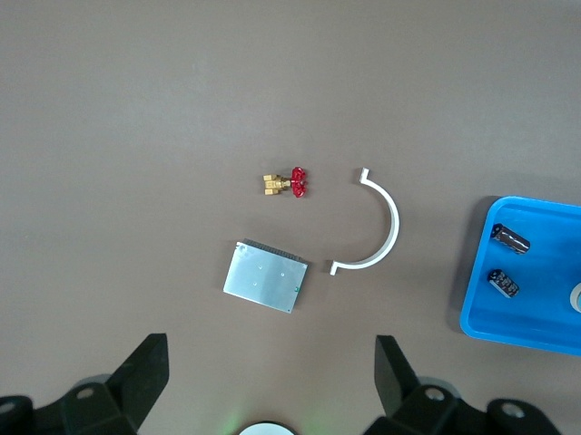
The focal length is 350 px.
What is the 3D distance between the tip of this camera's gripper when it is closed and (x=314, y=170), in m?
0.491

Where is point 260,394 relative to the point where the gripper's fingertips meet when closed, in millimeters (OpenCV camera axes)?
(-56, 291, 548)

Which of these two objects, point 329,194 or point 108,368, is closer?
point 329,194

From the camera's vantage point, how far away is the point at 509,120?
0.597 meters

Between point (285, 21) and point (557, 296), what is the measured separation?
2.278ft

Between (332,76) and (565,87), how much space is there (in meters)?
0.388

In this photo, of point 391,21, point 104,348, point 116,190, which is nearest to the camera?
point 391,21

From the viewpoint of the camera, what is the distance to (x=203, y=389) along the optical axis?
28.23 inches

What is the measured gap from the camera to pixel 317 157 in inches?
24.59

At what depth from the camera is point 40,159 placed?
2.139ft

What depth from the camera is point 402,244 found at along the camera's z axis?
0.643 m

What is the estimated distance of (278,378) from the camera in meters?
0.704

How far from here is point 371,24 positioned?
1.911ft

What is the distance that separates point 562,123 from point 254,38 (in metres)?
0.544

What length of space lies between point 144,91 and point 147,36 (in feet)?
0.299

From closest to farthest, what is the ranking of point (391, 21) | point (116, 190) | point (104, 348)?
point (391, 21)
point (116, 190)
point (104, 348)

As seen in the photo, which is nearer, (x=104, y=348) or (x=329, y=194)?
(x=329, y=194)

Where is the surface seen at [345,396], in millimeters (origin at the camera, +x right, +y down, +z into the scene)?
(104, 353, 703)

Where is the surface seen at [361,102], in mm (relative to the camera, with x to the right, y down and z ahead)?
(118, -204, 605)

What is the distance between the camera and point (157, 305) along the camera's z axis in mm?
691

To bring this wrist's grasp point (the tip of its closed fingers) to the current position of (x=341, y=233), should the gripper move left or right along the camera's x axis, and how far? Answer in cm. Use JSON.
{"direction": "right", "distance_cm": 9.9}

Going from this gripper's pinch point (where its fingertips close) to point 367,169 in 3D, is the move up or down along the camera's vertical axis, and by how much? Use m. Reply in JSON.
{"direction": "up", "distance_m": 0.152}

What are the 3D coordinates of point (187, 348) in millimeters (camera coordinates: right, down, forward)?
(-213, 256, 703)

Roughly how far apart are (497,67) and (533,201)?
23.3 centimetres

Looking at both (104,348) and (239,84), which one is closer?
(239,84)

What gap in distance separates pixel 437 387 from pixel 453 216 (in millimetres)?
579

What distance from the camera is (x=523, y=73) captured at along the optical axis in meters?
0.583
